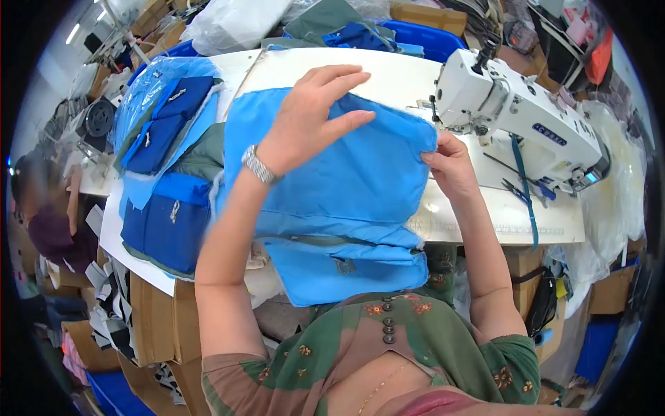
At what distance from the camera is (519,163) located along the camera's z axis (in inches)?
14.87

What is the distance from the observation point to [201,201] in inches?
13.68

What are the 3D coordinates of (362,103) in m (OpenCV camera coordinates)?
(0.033, -0.116, 0.227)

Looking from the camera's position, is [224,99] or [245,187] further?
[224,99]

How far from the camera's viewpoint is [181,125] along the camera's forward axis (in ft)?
1.189

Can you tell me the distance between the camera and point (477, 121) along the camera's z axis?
0.261m

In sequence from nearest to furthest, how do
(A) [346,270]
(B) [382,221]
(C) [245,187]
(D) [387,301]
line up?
1. (C) [245,187]
2. (D) [387,301]
3. (B) [382,221]
4. (A) [346,270]

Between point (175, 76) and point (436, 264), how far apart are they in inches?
36.32

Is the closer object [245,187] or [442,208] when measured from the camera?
[245,187]

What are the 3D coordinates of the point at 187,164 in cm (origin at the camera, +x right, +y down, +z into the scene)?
(-31.4, -8.5, 37.1)

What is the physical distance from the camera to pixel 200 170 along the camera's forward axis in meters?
0.370

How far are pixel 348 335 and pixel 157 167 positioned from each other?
453 mm

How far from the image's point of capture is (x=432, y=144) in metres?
0.227

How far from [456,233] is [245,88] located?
60.3 centimetres

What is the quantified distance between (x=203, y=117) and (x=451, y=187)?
514mm

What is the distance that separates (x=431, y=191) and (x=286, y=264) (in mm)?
344

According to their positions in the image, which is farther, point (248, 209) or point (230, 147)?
point (230, 147)

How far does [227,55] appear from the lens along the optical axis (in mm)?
494

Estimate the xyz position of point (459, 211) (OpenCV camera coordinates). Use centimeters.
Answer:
(19.1, 1.1, 28.8)

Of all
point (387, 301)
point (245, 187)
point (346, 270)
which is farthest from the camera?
point (346, 270)

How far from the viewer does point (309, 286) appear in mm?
458

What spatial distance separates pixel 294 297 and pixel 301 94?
1.448 feet

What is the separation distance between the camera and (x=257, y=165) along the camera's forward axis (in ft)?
0.644
